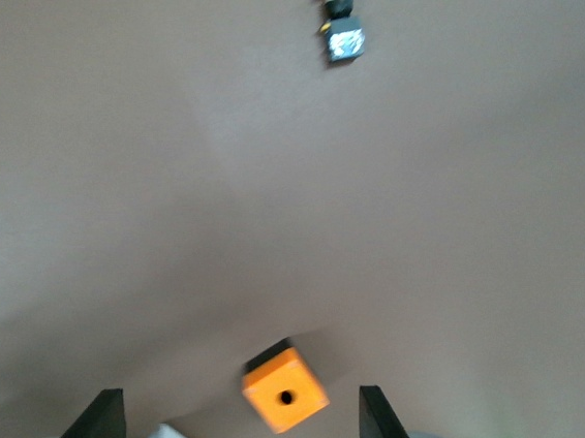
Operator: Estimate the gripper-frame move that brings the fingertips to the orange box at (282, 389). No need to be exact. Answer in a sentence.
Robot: You'd move 3 cm to the right, 15 cm down and 31 cm forward.
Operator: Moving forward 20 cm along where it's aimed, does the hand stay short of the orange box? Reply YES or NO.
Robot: YES.
